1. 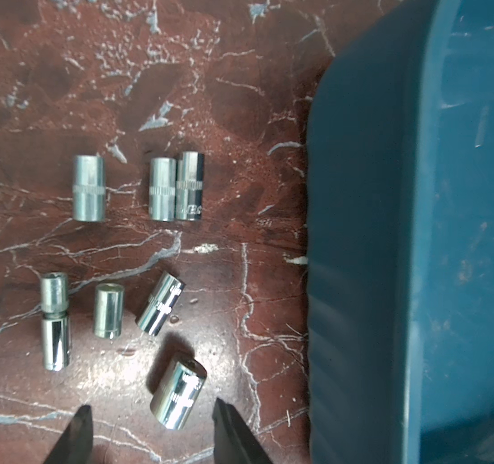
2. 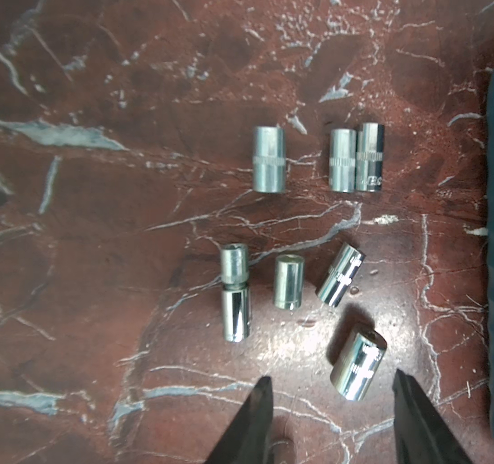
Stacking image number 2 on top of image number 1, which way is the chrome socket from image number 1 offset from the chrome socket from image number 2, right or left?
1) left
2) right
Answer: 1
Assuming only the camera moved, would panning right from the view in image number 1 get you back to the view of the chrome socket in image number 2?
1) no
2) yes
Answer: 1
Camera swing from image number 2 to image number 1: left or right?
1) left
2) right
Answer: 2
